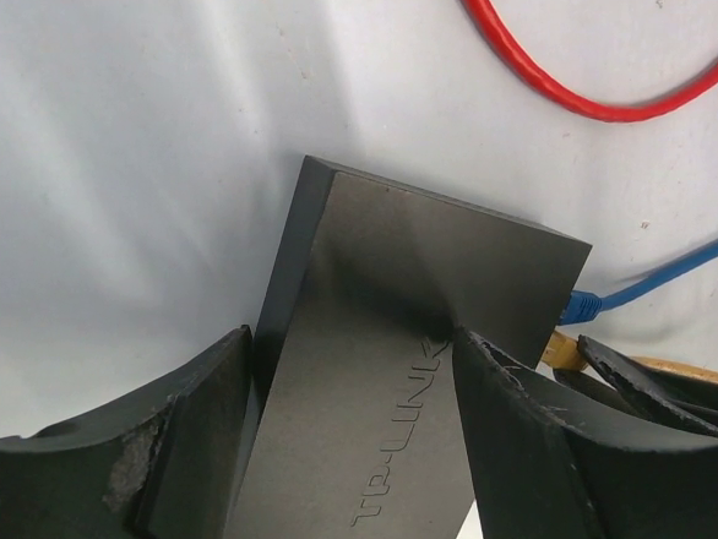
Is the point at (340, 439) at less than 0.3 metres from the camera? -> Yes.
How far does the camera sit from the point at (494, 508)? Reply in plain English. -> From the lens, the point at (494, 508) is about 0.106 metres away.
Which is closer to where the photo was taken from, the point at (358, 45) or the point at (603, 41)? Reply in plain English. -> Of the two, the point at (358, 45) and the point at (603, 41), the one nearest the camera is the point at (358, 45).
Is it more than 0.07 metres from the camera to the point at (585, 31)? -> Yes.
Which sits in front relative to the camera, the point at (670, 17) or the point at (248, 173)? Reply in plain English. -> Between the point at (670, 17) and the point at (248, 173), the one closer to the camera is the point at (248, 173).
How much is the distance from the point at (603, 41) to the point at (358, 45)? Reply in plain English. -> The point at (358, 45) lies at a distance from the point at (603, 41) of about 0.092 metres.
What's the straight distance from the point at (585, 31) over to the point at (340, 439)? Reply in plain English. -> Straight-line distance, the point at (585, 31) to the point at (340, 439): 0.157 metres.
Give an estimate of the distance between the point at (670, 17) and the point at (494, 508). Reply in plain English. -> The point at (494, 508) lies at a distance from the point at (670, 17) of about 0.179 metres.
